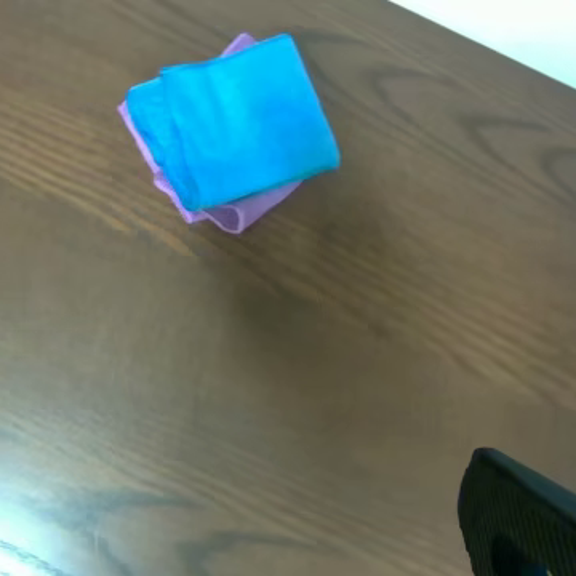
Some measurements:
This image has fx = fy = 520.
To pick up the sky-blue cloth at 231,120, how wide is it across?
It measures about 14.5 centimetres.
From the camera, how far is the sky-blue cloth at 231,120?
Depth: 40.6 centimetres.
